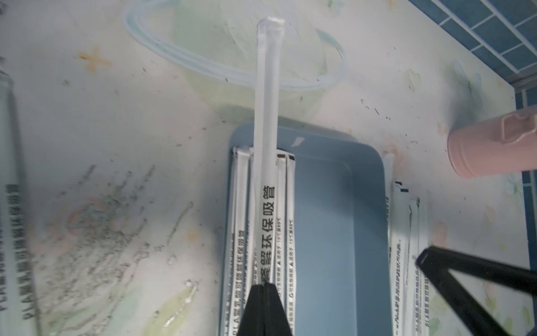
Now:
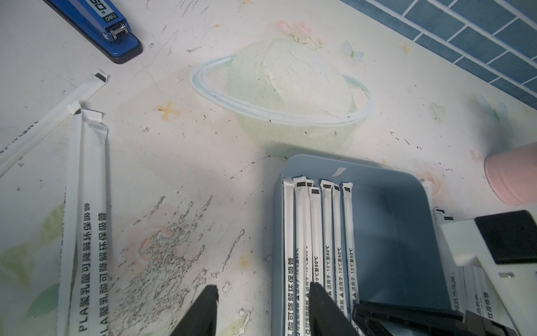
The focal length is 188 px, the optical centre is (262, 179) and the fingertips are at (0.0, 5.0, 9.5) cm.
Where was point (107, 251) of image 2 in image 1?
[25, 227]
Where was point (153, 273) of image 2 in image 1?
[86, 249]
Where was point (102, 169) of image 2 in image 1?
[7, 131]
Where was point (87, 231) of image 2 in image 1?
out of view
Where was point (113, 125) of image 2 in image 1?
[18, 74]
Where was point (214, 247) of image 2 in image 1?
[158, 220]
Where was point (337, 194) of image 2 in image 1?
[292, 164]
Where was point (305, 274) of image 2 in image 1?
[255, 245]
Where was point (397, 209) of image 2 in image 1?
[355, 182]
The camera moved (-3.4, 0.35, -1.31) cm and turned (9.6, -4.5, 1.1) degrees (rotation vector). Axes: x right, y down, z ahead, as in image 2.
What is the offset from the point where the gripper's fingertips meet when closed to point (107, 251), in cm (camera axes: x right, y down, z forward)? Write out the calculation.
Match in image 1: (25, 227)
Lens distortion: small
With the camera's turn undone = (25, 227) rotated by (-9.6, 4.5, -1.1) degrees = (49, 261)
Shift in x = 49 − 107 = -58 px
Pixels from centre = 49 − 262 = -213 px
Depth = (focal length × move right − pixels from centre × move ahead) ÷ shift = (188 × (-3.4) − (-213) × (-1.31)) ÷ (-58) = (-639.2 − 279.03) ÷ (-58) = -918.23 ÷ (-58) = 15.8 cm
Right of the camera ≈ -13.0 cm
Down from the camera ≈ 5.6 cm
Offset = (right, down, depth) − fingertips = (-13.0, 5.6, 15.8) − (0.0, 5.0, 9.5) = (-13.0, 0.6, 6.3) cm
Between the fingers? no
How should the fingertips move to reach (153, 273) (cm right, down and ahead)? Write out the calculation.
Match in image 1: (86, 249)
Lens distortion: small
With the camera's turn undone = (86, 249) rotated by (-9.6, 4.5, -1.1) degrees = (101, 285)
Shift in x = 101 − 153 = -52 px
Pixels from centre = 101 − 262 = -161 px
Depth = (focal length × move right − pixels from centre × move ahead) ÷ shift = (188 × (-3.4) − (-161) × (-1.31)) ÷ (-52) = (-639.2 − 210.91) ÷ (-52) = -850.11 ÷ (-52) = 16.3 cm
Right of the camera ≈ -9.4 cm
Down from the camera ≈ 7.6 cm
Offset = (right, down, depth) − fingertips = (-9.4, 7.6, 16.3) − (0.0, 5.0, 9.5) = (-9.4, 2.6, 6.8) cm
Between the fingers? no
